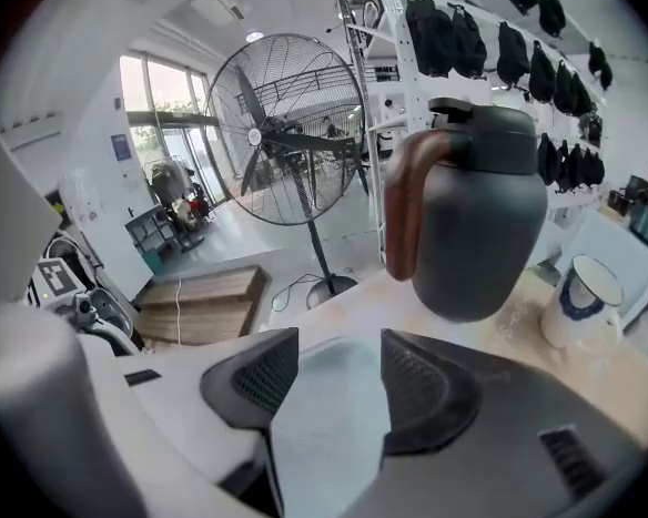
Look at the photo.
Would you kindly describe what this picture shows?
A gripper reaches over a table holding a dark jug with a brown handle and a pale mug, with a large black standing fan, shelving and hanging dark items in the bright room behind.
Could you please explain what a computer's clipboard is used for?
It temporarily holds copied or cut data so that it can be pasted elsewhere.
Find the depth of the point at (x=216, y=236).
2.18m.
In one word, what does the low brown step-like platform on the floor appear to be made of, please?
Wood
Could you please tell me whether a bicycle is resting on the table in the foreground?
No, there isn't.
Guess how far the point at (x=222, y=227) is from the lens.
2.42m.
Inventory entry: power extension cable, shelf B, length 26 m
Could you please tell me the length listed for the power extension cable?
The listed length is 26 m.
